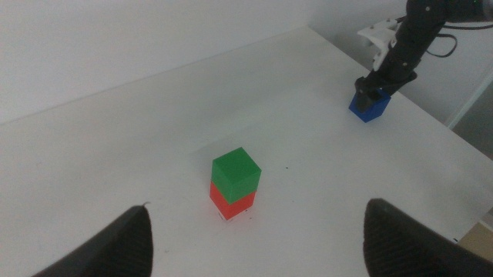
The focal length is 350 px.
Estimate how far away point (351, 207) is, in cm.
56.6
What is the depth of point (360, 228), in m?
0.544
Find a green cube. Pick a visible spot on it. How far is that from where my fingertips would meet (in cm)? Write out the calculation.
Where the fingertips would meet: at (261, 223), depth ≈ 11.9 cm
Green cube: at (236, 171), depth ≈ 47.3 cm
Ahead = object depth − fingertip depth = 47.3 − 11.9 = 35.4 cm
Right of the fingertips ≈ -2.2 cm
Down from the fingertips ≈ 1.5 cm
Straight-line distance = √(ahead² + right² + down²) = √(35.4² + (-2.2)² + 1.5²) = 35.5 cm
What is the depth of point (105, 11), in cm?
60.3
